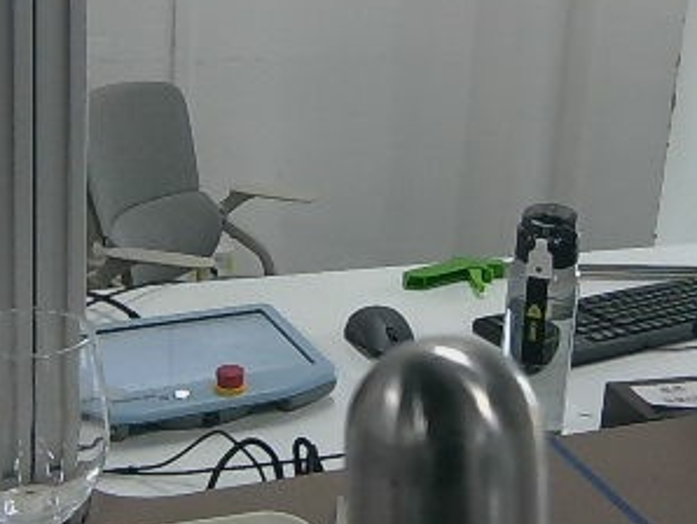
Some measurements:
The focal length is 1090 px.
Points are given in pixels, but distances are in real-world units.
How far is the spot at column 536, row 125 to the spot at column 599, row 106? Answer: 0.23 m.
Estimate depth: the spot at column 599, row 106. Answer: 2.57 m.
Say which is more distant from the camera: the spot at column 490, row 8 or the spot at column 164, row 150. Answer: The spot at column 490, row 8.
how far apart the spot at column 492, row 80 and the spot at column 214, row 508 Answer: 2.29 m.
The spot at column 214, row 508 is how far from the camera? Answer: 0.76 m.
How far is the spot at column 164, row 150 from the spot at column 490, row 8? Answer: 1.05 m.
